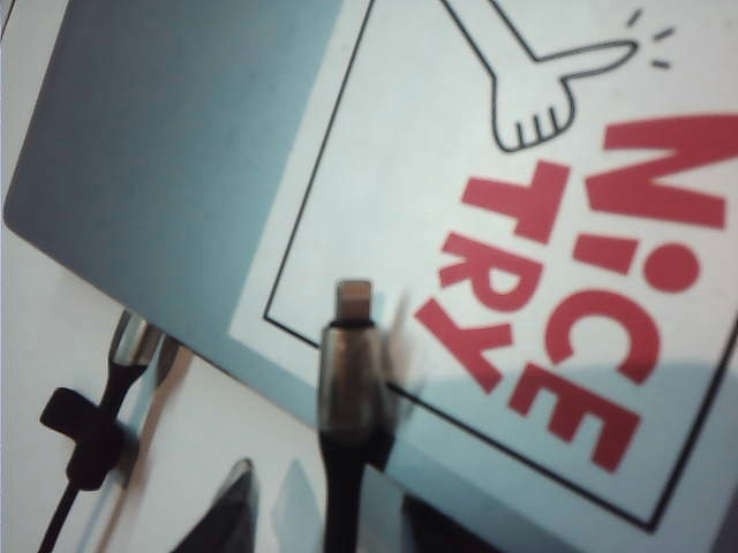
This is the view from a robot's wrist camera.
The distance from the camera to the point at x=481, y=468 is 0.08 m.
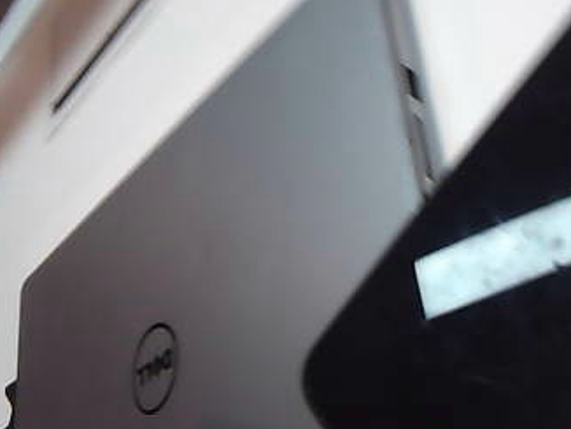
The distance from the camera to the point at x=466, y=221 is 0.22 m.
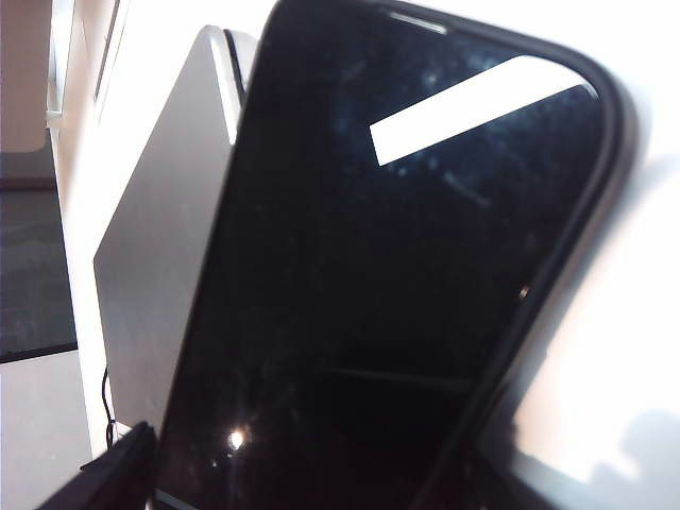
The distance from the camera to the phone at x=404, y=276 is 0.09 m.
